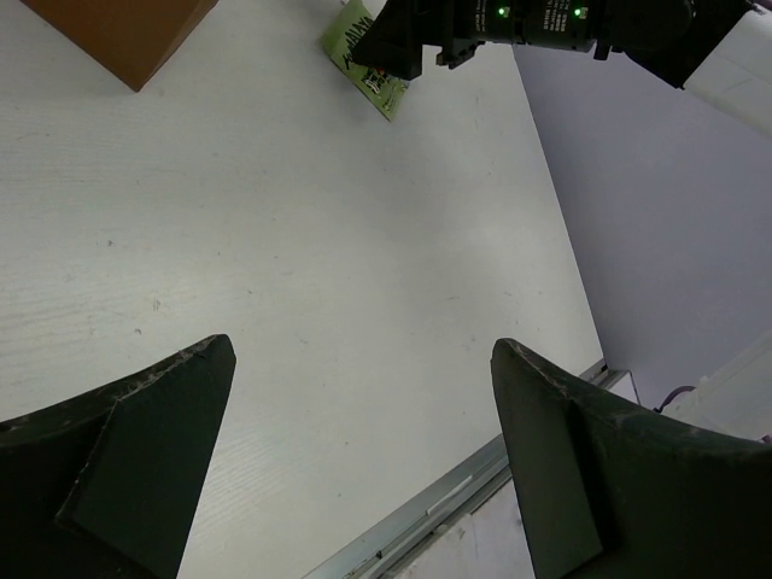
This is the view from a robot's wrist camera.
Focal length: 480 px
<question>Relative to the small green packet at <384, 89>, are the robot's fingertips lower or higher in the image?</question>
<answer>lower</answer>
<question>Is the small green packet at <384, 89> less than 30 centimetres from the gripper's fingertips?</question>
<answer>no</answer>
